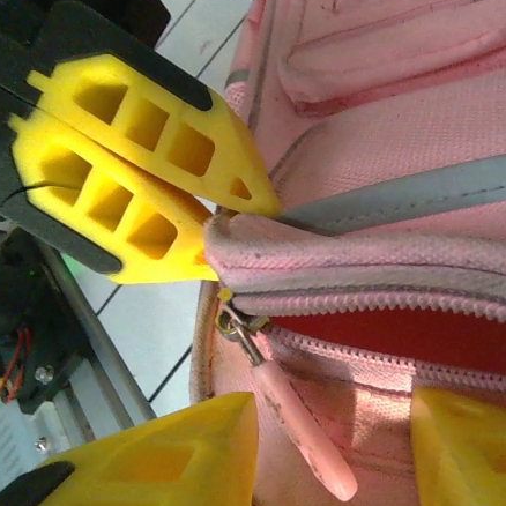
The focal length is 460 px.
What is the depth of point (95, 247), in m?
0.114
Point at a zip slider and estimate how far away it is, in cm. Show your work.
Location: (238, 327)
Opposite edges: (221, 290), (354, 494)
Size in the image = √((354 - 221)² + (494 - 290)²) = 244 px
Actual size ≈ 5.1 cm
Distance from the camera = focal length · actual size / size in the image = 460 · 5.1 / 244 = 9.6 cm
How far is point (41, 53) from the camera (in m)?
0.103
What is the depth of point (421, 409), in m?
0.084
